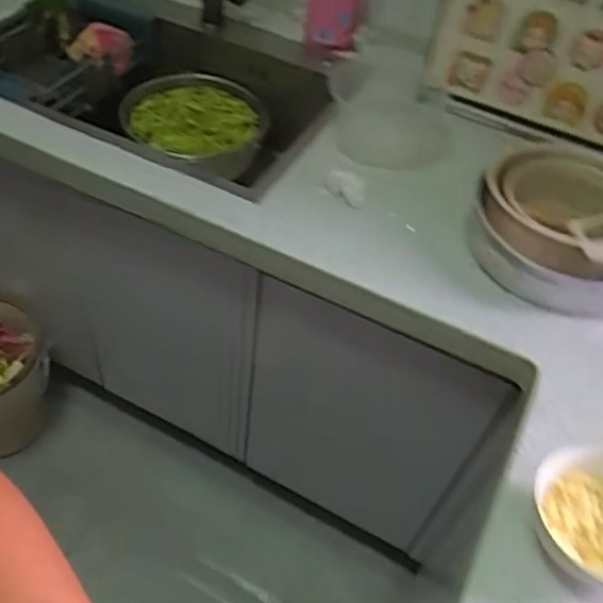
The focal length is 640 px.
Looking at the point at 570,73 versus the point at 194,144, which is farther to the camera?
the point at 194,144

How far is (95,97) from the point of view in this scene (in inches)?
46.01

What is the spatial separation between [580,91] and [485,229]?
27.4 cm

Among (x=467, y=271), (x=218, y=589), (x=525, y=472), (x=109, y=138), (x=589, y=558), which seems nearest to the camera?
(x=589, y=558)

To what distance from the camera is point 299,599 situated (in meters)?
1.384

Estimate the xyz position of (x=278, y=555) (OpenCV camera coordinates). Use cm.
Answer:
(-5.3, 58.1, 141.6)

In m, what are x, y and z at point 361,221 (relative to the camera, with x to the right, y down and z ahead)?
(0.082, -0.110, 0.910)

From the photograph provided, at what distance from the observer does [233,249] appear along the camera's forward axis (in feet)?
2.884

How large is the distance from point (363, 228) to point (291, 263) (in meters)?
0.123

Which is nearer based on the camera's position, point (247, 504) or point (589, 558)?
point (589, 558)

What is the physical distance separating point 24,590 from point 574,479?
0.490 m

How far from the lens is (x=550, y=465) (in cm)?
60.0

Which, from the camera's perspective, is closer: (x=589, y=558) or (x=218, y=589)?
(x=589, y=558)

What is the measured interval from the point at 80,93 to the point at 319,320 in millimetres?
632

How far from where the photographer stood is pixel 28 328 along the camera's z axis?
1.322m

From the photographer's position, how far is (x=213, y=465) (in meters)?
1.473

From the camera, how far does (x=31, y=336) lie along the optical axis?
1301mm

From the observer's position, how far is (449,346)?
0.801 meters

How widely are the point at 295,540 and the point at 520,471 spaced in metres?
0.848

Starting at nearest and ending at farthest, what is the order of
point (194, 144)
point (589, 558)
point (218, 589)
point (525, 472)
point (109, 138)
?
point (589, 558), point (525, 472), point (109, 138), point (194, 144), point (218, 589)

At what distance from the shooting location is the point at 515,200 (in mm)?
830

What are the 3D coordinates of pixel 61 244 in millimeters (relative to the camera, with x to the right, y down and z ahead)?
(-439, -105, 1143)

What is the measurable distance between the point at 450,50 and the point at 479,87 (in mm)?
78
